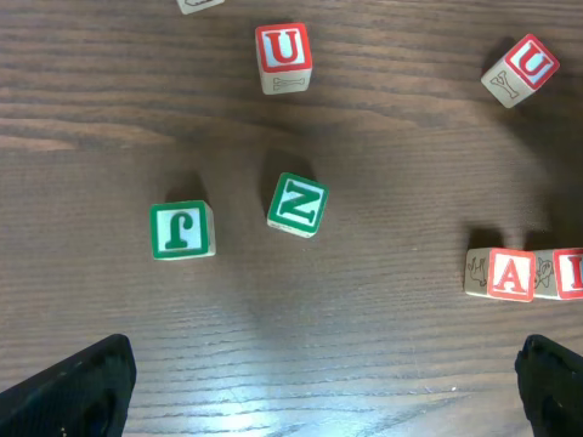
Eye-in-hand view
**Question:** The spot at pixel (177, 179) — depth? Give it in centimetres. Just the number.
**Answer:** 25.4

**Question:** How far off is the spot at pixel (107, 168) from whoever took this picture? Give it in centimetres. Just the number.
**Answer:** 25.2

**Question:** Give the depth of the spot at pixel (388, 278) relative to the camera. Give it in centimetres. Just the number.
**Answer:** 25.3

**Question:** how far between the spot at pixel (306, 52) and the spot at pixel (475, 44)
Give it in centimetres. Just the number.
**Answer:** 13.4

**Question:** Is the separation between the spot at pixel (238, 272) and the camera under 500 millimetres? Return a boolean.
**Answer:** true

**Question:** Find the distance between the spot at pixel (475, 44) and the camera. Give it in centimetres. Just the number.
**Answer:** 27.7

